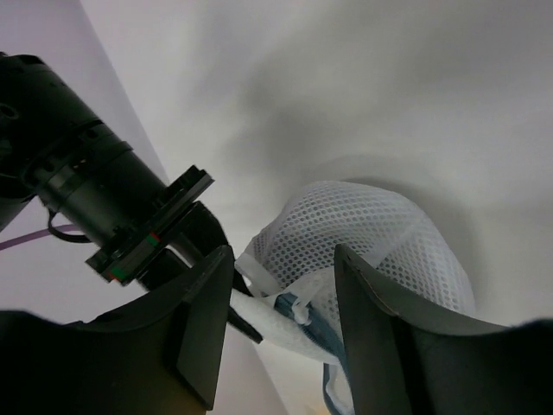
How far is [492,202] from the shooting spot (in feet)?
0.62

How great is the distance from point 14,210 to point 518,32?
0.962 feet

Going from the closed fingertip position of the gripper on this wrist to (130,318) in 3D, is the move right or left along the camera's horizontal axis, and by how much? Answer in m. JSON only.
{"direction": "left", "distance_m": 0.031}

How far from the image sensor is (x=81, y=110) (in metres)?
0.19

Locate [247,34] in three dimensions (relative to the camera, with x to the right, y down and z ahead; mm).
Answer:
(-28, -147, 285)

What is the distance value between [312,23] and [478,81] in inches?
4.58

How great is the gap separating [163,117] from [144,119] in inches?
4.04

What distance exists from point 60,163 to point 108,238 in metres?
0.05

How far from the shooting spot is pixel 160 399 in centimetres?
7.0

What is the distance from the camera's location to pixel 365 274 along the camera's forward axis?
0.340 ft

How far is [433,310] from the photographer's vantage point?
0.08m

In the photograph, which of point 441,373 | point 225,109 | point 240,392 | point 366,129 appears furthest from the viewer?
point 240,392

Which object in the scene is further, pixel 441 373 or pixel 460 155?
pixel 460 155

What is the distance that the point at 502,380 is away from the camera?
0.04m

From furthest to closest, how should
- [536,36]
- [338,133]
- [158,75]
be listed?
[158,75]
[338,133]
[536,36]

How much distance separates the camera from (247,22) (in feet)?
0.91

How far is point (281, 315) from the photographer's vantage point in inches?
7.14

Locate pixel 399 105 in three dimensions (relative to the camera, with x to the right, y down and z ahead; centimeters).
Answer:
(7.3, -6.3, 20.6)

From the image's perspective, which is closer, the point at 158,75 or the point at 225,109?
the point at 225,109

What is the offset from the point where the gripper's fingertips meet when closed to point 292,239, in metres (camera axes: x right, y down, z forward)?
(0.006, -0.001, 0.054)

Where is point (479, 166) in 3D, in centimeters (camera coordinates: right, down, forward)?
(11.0, -2.3, 18.5)

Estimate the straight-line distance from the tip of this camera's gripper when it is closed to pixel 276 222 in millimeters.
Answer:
65

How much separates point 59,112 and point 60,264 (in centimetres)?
48.9

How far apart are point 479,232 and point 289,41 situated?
0.19 meters

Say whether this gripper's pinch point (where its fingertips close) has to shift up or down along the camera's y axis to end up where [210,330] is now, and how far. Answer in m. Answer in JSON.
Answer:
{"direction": "down", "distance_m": 0.019}

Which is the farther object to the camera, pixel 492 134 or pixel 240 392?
pixel 240 392

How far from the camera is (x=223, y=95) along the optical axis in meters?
0.36
